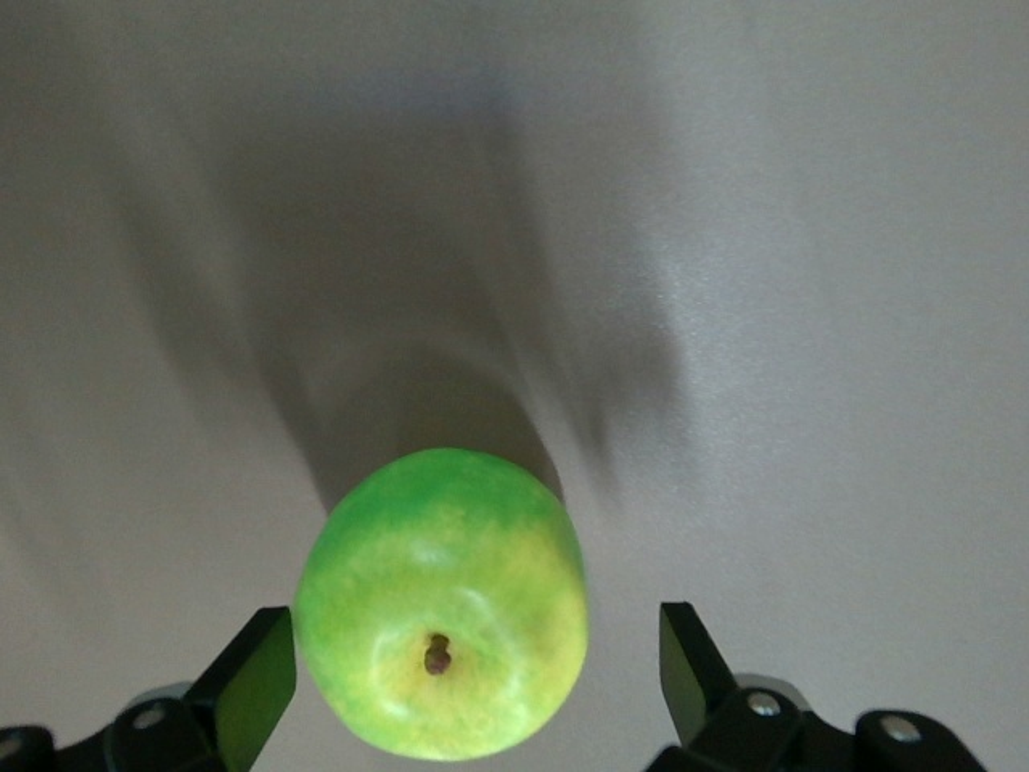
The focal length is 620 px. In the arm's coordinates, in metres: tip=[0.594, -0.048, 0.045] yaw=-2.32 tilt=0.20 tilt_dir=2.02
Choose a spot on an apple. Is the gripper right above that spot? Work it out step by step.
Apple: at (441, 628)
Where the gripper would land: (477, 615)
Error right in the picture ≈ -0.005 m
Error up in the picture ≈ 0.012 m, ignoring height (the point only appears below the landing spot because of the viewpoint)
Picture right, in the arm's axes = (cos(yaw), sin(yaw)) = (cos(-2.32), sin(-2.32)) = (-0.681, -0.732)
Picture up, in the arm's axes = (-sin(yaw), cos(yaw)) = (0.732, -0.681)
Move = error right · picture right + error up · picture up = -0.005 · (-0.681, -0.732) + 0.012 · (0.732, -0.681) = (0.012, -0.005) m
New position = tip + move = (0.594, -0.048) + (0.012, -0.005) = (0.606, -0.053) m
Length of the move = √(0.012² + (-0.005)²) = 0.013 m
Lined up (within 0.02 m)? 0.013 < 0.02, so yes
